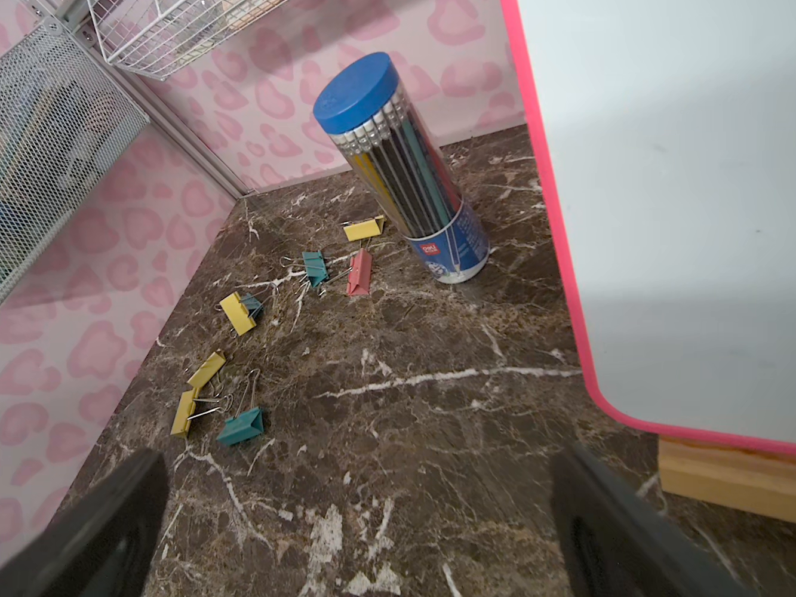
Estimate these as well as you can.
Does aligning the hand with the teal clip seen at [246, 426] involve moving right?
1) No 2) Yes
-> 1) No
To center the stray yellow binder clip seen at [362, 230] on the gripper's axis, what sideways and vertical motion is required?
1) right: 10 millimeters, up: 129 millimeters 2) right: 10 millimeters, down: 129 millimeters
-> 2) right: 10 millimeters, down: 129 millimeters
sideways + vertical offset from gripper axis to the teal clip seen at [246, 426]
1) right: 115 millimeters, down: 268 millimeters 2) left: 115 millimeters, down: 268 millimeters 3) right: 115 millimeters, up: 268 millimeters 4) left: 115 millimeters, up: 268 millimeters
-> 2) left: 115 millimeters, down: 268 millimeters
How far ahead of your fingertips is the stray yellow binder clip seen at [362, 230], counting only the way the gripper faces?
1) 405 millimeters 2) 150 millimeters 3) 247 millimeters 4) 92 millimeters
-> 1) 405 millimeters
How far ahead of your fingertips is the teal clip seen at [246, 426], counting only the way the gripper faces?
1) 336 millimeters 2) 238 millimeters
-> 2) 238 millimeters
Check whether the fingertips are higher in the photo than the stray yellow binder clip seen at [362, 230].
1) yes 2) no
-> 2) no
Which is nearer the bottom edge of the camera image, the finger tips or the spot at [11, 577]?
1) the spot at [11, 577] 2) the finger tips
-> 1) the spot at [11, 577]
